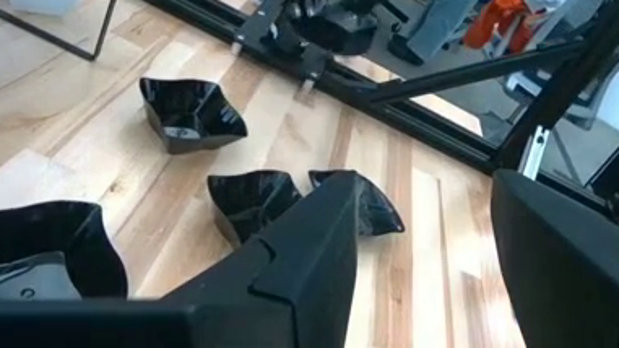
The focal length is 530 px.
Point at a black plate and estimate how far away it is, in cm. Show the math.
Location: (199, 124)
Edges: (148, 118), (231, 106)
Size in pixels = √((231 - 148)² + (118 - 106)²) = 84 px
Real size ≈ 8.3 cm
Depth = focal length × real size / size in pixels = 530 × 8.3 / 84 = 52.4 cm
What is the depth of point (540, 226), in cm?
8.2
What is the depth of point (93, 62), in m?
0.543
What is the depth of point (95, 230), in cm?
34.7
